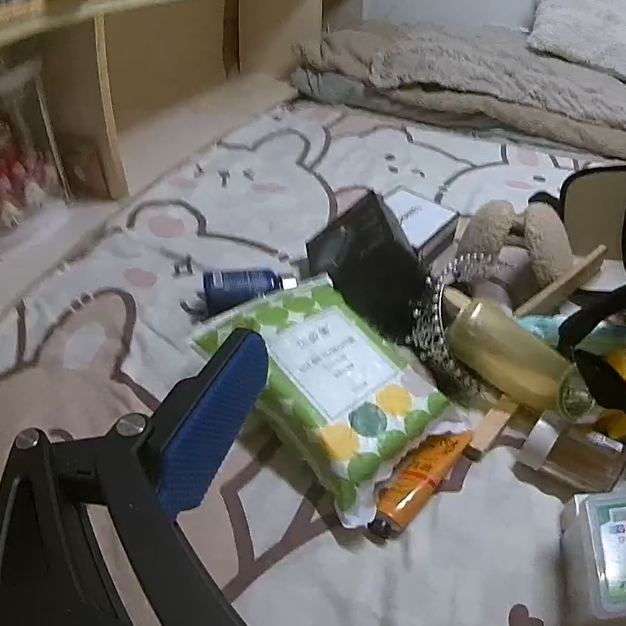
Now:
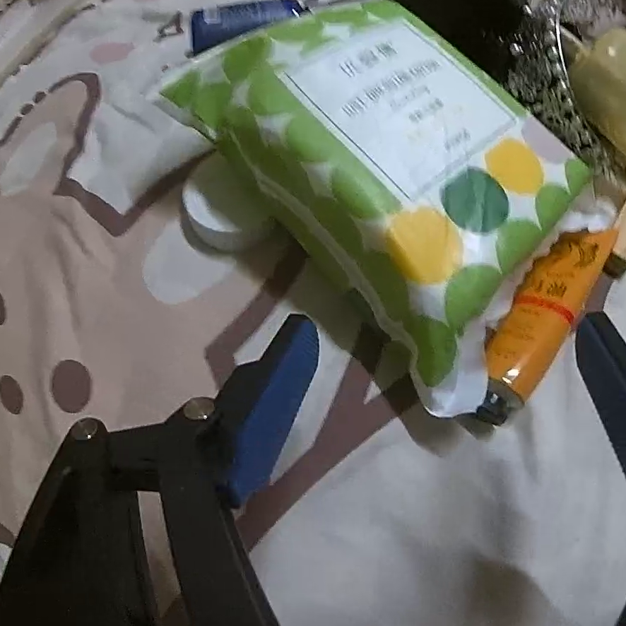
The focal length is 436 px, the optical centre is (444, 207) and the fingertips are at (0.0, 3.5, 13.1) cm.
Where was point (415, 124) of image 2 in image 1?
[337, 378]
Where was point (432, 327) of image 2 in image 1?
[342, 481]
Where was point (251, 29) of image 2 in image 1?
[245, 300]
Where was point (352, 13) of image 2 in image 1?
[305, 302]
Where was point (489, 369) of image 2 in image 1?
[378, 507]
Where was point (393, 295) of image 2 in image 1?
[324, 465]
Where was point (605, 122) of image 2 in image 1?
[473, 362]
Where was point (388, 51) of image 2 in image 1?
[324, 332]
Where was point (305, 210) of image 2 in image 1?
[281, 420]
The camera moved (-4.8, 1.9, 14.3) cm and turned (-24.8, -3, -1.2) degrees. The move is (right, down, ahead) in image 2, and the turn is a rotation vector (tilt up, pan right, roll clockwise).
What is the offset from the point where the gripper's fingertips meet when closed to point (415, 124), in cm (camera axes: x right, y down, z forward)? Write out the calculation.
Same point in image 1: (337, 378)
Lens distortion: too large to triangulate
Depth ≈ 15.7 cm
Right of the camera = (x - centre x) · depth / focal length = (415 - 444) · 15.7 / 436 = -1.0 cm
Down from the camera = (y - centre y) · depth / focal length = (124 - 207) · 15.7 / 436 = -3.0 cm
From the fingertips = (right, down, depth) - fingertips = (-1.0, -3.0, 15.7) - (0.0, 3.5, 13.1) = (-1.0, -6.5, 2.6) cm
Between the fingers? no
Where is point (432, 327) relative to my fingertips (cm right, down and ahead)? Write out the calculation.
Same point in image 1: (342, 481)
Lens distortion: too large to triangulate
Depth ≈ 13.2 cm
Right of the camera = (x - centre x) · depth / focal length = (432 - 444) · 13.2 / 436 = -0.4 cm
Down from the camera = (y - centre y) · depth / focal length = (327 - 207) · 13.2 / 436 = 3.6 cm
From the fingertips = (right, down, depth) - fingertips = (-0.4, 3.6, 13.2) - (0.0, 3.5, 13.1) = (-0.4, 0.1, 0.1) cm
Between the fingers? yes
